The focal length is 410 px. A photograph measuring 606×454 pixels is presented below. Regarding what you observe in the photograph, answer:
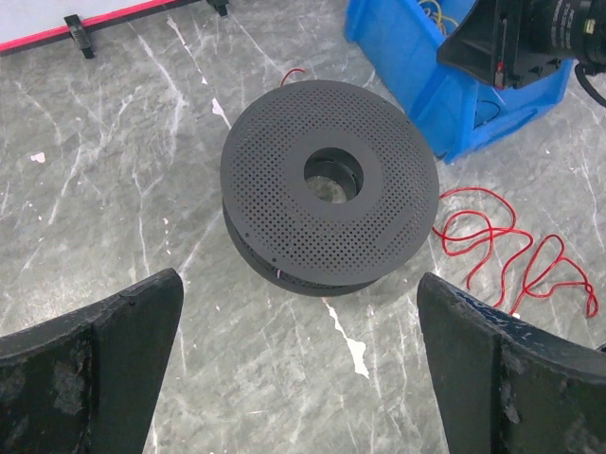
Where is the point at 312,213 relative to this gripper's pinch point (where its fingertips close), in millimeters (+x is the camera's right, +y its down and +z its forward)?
(10, -30, 201)

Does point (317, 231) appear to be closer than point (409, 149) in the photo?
Yes

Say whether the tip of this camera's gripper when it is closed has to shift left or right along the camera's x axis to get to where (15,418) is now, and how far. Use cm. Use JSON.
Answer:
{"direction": "left", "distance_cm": 4.6}

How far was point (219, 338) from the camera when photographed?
1.217 feet

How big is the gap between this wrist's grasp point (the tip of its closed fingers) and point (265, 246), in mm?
187

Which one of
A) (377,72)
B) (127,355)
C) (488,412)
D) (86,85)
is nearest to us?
(488,412)

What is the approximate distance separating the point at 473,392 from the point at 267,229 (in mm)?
257

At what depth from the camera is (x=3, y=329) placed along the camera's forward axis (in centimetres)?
34.7

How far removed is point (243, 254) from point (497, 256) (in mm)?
273

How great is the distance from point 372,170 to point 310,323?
15.4 cm

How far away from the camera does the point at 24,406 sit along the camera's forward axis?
70 mm

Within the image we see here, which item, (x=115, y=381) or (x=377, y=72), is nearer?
(x=115, y=381)

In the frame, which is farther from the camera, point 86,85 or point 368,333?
point 86,85

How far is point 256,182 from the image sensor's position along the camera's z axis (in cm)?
35.1

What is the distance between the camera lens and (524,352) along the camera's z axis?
0.245ft

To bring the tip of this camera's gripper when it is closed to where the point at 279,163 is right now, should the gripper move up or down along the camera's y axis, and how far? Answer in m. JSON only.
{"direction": "up", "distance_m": 0.074}

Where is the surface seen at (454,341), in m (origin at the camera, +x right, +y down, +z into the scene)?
(0.040, 0.031, 0.107)

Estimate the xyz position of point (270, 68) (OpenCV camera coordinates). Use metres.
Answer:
(-0.037, -0.182, 0.470)

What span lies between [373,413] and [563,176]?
0.365 m

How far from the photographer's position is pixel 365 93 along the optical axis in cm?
39.8

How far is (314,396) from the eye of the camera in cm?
36.7

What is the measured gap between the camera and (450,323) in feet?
0.361

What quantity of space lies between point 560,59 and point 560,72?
139 millimetres

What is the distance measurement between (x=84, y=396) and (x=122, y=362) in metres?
0.017

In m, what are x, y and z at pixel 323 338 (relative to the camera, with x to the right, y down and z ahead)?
(0.020, 0.105, 0.385)

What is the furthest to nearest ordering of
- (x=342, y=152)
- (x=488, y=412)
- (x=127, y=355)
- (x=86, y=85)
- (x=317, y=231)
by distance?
(x=86, y=85), (x=342, y=152), (x=317, y=231), (x=127, y=355), (x=488, y=412)

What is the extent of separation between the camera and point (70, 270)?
37.0 cm
